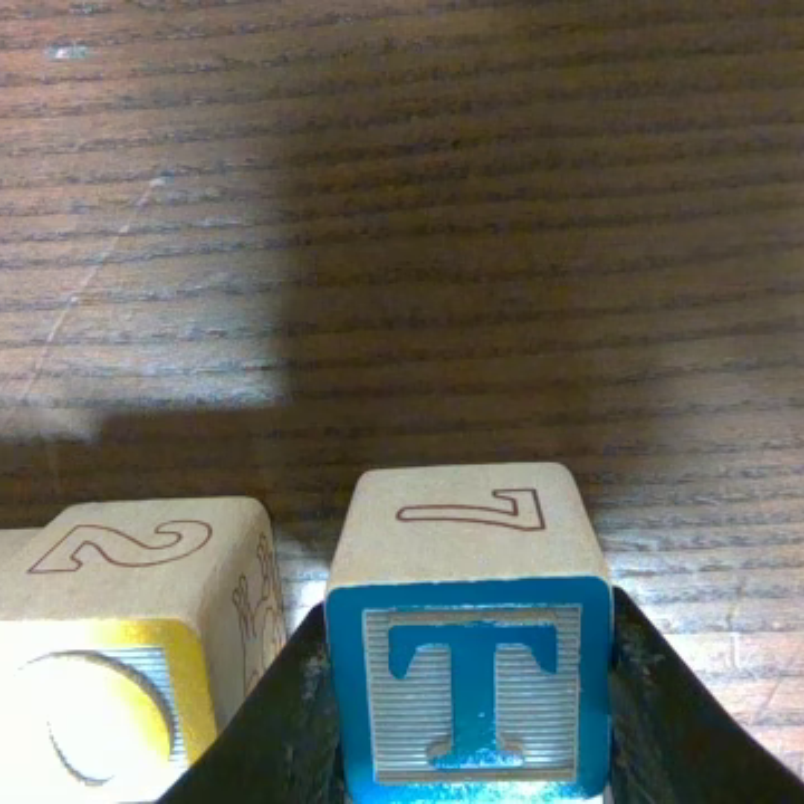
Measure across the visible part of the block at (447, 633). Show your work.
Real size ≈ 3.0 cm
Edges: (329, 636), (611, 630)
Size in the image = √((611 - 329)² + (636 - 630)²) = 282 px
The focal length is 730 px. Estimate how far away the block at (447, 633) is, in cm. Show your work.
Depth = focal length × real size / size in the image = 730 × 3.0 / 282 = 7.8 cm
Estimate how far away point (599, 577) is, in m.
0.075
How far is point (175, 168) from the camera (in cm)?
9.1
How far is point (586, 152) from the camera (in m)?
0.091
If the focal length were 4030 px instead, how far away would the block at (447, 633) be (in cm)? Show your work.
Depth = focal length × real size / size in the image = 4030 × 3.0 / 282 = 42.9 cm
